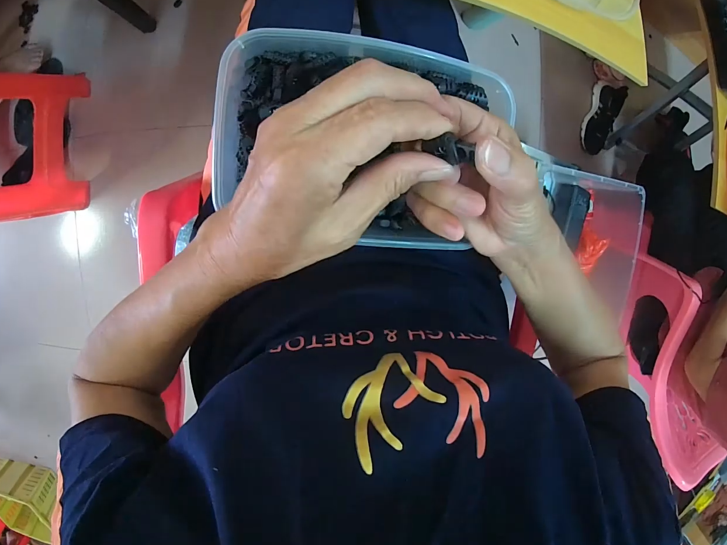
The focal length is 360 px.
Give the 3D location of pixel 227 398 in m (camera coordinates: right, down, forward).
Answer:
(-0.072, 0.069, 0.177)

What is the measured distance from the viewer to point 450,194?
0.19m

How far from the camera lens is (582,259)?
63.6 centimetres

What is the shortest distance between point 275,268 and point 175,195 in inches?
8.21

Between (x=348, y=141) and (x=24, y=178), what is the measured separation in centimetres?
91.3

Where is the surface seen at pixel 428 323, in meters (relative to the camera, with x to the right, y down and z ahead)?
(0.052, 0.039, 0.280)

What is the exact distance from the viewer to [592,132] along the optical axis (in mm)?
830

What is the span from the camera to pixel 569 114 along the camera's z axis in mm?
816

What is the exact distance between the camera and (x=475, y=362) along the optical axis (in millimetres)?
208

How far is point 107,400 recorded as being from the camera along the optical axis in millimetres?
210

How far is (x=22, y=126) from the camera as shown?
1.747 feet

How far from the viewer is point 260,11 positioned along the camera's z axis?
274mm

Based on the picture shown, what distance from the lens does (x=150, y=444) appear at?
16.8cm

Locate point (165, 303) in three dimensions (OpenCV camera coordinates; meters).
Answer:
(-0.123, 0.019, 0.200)
